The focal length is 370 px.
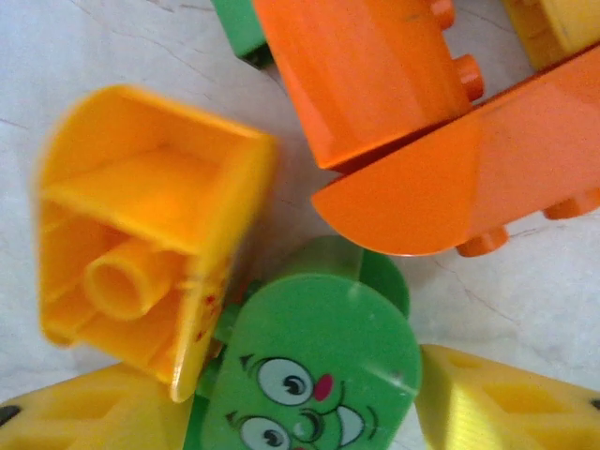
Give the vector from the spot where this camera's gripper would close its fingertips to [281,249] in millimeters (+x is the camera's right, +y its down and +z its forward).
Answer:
(-5, -28, 11)

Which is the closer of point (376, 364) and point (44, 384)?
point (376, 364)

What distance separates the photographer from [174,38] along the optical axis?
9.8 cm

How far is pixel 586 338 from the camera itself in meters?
0.090

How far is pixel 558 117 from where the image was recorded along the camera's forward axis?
0.180 ft

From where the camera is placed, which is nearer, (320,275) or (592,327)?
(320,275)

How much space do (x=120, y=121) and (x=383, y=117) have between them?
5.1 centimetres

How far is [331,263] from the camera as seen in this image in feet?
0.249

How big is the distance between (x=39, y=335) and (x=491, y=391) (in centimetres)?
14.3

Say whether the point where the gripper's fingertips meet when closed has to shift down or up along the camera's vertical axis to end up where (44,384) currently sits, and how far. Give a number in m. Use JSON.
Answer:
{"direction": "down", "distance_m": 0.024}

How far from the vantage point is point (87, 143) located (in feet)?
0.224

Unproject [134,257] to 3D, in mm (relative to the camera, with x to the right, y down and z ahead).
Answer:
(-28, 5, 64)

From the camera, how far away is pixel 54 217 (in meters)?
0.066

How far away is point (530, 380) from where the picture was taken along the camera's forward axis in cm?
7.0

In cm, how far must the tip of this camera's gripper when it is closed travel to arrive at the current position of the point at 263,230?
3.7

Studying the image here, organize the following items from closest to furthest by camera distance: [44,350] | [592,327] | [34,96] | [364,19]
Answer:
[364,19] < [592,327] < [34,96] < [44,350]

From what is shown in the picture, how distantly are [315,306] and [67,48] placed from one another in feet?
0.335

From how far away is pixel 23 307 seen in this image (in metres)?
0.130

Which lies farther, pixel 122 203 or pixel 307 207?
pixel 307 207

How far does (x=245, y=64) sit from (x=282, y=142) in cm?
2.2

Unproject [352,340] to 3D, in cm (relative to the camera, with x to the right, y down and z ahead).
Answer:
(1.1, 2.2, 7.0)

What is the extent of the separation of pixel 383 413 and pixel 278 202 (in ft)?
0.185

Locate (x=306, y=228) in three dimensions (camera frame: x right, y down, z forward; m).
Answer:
(0.003, 0.001, 0.100)

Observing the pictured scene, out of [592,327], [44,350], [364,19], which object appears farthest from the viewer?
[44,350]

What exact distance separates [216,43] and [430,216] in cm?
7.2

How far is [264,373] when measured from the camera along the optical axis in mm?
76

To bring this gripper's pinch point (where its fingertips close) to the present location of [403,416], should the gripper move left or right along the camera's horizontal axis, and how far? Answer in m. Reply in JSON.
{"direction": "right", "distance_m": 0.020}
